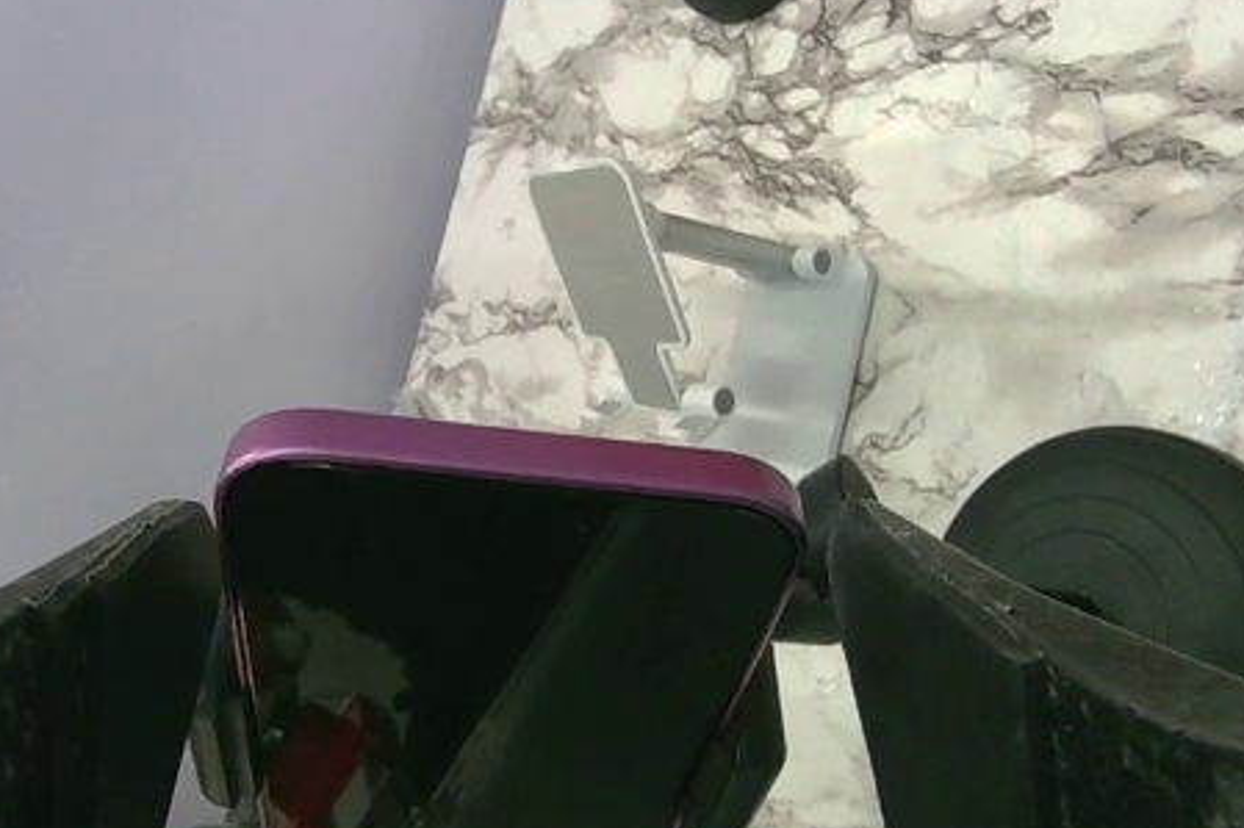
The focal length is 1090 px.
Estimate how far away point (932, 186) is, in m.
0.388
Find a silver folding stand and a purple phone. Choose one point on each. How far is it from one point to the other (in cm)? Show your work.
Silver folding stand: pixel (777, 402), depth ≈ 41.9 cm
Purple phone: pixel (500, 630), depth ≈ 14.4 cm
Offset in the image plane ≈ 9.5 cm
Depth offset = 41.9 − 14.4 = 27.5 cm
Total distance = √(offset in the image plane² + depth offset²) = √(9.5² + 27.5²) = 29.1 cm
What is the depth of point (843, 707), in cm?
37.3
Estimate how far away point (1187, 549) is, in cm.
27.2
